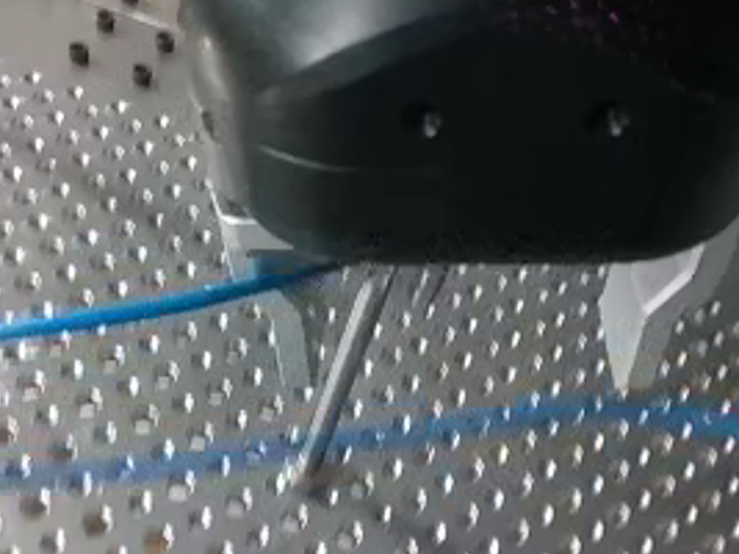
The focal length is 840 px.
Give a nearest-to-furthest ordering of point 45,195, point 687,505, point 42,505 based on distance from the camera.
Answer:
point 42,505, point 687,505, point 45,195

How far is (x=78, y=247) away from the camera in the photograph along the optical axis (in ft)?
1.111

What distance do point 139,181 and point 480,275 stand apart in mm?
155

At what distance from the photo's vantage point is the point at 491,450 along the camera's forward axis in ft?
1.056

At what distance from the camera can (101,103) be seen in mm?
396

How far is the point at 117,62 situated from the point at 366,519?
257 millimetres

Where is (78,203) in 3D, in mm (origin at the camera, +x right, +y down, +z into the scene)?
(-119, -30, 354)

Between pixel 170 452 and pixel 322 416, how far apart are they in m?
0.059

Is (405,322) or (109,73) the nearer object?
(405,322)

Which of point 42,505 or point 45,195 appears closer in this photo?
point 42,505

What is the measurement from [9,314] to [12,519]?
8.0cm

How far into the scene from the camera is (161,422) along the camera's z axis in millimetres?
297

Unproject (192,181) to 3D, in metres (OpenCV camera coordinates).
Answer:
(-0.078, -0.042, 0.379)

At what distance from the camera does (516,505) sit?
1.012 ft

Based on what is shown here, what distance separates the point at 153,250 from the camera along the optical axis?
0.347 metres

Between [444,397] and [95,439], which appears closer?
[95,439]

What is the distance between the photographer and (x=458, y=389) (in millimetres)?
334

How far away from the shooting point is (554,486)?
31.8 cm

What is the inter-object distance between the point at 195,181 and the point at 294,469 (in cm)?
14.9

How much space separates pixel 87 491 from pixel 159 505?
23 mm

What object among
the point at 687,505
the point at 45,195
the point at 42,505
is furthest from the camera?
the point at 45,195

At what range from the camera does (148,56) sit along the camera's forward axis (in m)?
0.427

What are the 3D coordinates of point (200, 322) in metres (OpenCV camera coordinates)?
(-0.065, 0.018, 0.329)
